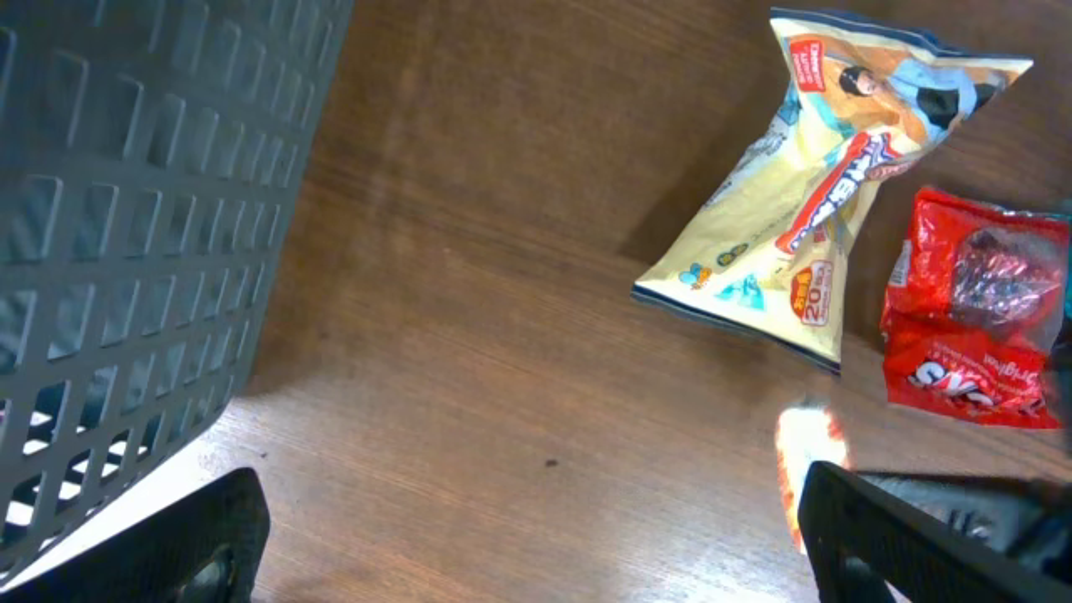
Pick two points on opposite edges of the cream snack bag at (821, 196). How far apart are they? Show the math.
Real span ≈ 17.5 cm
Opposite edges: (754, 330), (905, 31)
Apparent span = √((905 − 754)² + (330 − 31)²) = 335 px
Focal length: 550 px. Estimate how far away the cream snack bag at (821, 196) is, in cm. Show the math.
Distance from the camera = focal length × real span ÷ apparent span = 550 × 17.5 ÷ 335 = 28.7 cm
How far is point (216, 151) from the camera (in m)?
0.236
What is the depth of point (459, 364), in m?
0.374
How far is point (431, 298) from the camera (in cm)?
37.1
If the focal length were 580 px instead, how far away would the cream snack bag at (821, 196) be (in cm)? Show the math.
Distance from the camera = focal length × real span ÷ apparent span = 580 × 17.5 ÷ 335 = 30.3 cm
